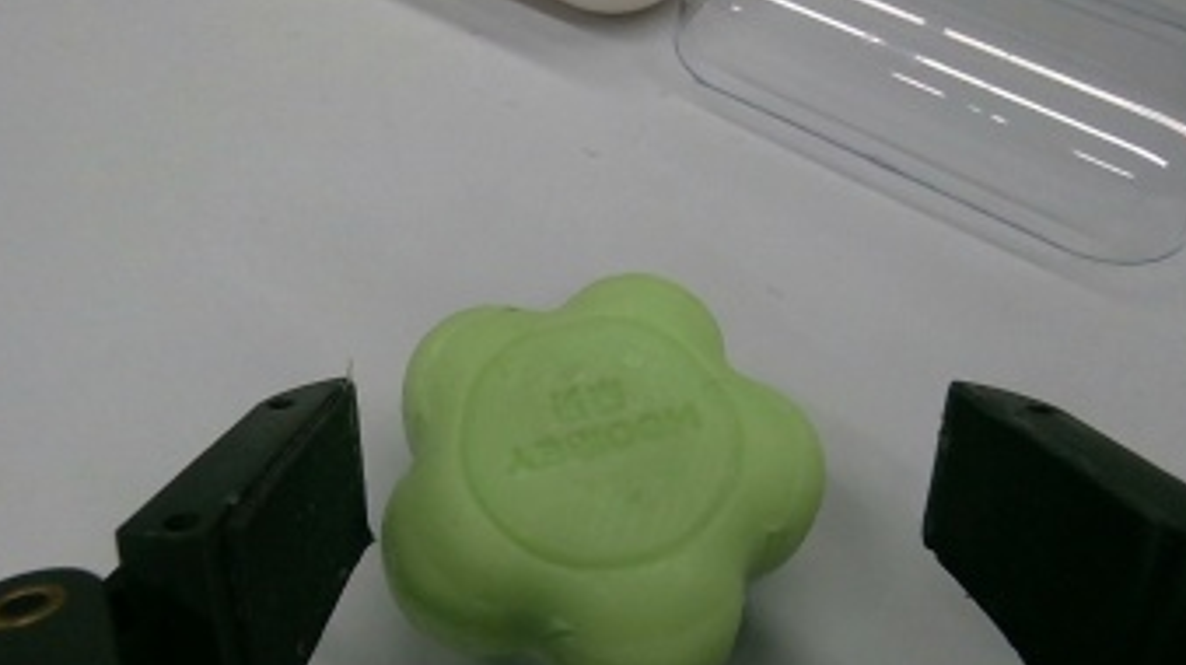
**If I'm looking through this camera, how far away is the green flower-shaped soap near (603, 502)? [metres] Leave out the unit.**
0.103

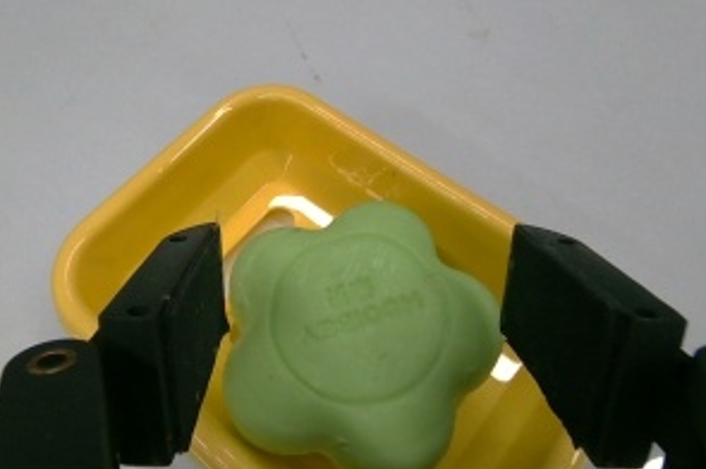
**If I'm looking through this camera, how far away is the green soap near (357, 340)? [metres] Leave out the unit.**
0.109

